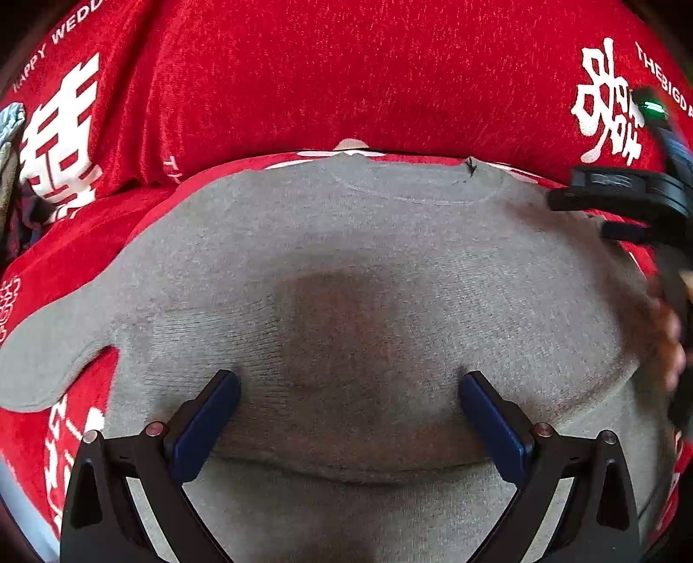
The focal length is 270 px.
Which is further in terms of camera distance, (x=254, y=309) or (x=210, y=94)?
(x=210, y=94)

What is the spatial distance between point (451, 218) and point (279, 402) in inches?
6.53

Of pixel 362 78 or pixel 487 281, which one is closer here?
pixel 487 281

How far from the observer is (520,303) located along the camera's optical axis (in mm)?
136

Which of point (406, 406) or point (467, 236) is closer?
point (406, 406)

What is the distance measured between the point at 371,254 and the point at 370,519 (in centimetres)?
14.0

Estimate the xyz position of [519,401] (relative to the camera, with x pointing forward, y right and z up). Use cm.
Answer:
(10.5, 8.4, -5.2)

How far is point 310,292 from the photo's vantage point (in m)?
0.14

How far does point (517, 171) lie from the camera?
0.27 meters

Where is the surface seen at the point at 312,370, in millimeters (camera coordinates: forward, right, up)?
(118, -16, -34)

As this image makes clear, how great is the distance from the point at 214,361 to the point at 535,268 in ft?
0.68

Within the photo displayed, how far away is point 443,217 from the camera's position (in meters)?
0.18

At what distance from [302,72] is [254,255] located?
186mm

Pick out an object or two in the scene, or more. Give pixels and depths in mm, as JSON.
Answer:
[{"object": "red cloth", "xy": [347, 78], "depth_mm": 189}]

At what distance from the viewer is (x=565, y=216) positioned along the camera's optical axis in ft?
0.61

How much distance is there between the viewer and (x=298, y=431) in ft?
0.33

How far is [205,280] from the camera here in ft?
0.49

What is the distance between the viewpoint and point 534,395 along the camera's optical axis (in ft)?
0.35
